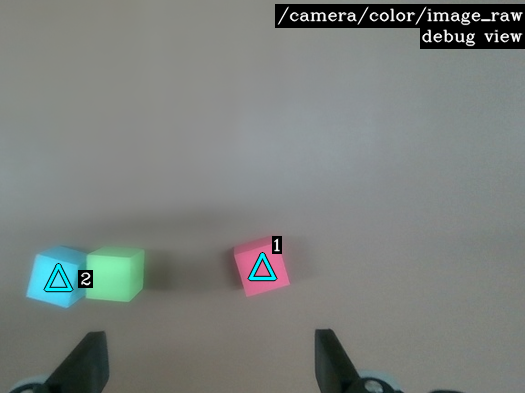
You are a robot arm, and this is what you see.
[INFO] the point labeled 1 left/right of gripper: right
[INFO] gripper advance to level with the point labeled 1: 11.6 in
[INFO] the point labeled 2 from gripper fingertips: 15.0 in
